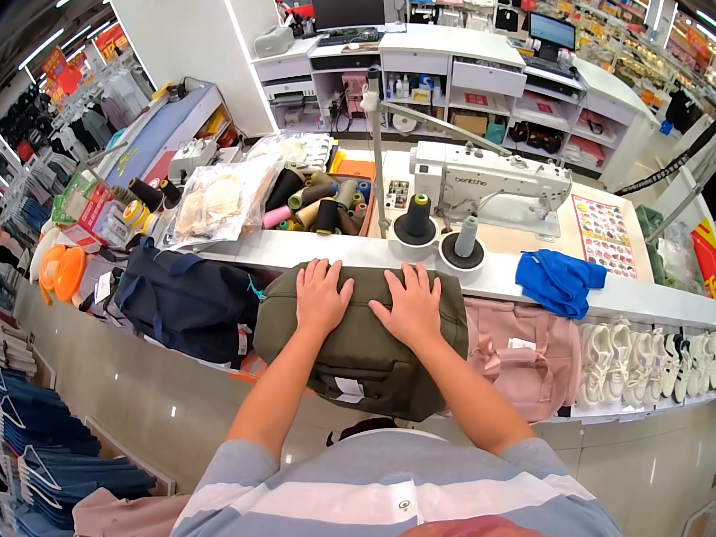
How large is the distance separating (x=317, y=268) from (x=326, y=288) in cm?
5.9

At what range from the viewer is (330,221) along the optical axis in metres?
0.82

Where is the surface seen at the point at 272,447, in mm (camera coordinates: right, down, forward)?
(-121, 245, 338)

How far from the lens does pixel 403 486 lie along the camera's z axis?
234 millimetres

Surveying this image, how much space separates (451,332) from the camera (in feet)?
1.86

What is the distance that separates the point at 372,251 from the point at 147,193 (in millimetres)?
933

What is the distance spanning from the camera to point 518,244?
867mm

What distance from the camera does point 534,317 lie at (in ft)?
2.13

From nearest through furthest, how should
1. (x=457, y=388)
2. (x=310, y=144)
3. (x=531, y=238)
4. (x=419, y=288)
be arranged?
(x=457, y=388), (x=419, y=288), (x=531, y=238), (x=310, y=144)

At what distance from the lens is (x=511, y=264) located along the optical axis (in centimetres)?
70.0

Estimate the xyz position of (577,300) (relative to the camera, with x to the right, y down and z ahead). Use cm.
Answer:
(55.3, 7.1, 58.7)

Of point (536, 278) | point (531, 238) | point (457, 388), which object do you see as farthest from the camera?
point (531, 238)

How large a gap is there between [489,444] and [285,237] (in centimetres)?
71.6

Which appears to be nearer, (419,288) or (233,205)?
(419,288)

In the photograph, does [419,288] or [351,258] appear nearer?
[419,288]

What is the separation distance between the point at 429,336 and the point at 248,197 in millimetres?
635

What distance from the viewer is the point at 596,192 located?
175.5 centimetres

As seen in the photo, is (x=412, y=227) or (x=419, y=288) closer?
(x=419, y=288)

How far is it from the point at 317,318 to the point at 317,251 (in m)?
0.30

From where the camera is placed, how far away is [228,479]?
224mm

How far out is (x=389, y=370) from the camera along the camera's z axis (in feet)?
1.73

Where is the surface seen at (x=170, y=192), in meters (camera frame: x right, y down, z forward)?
(-0.728, -0.306, 0.946)

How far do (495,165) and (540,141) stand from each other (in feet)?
5.16
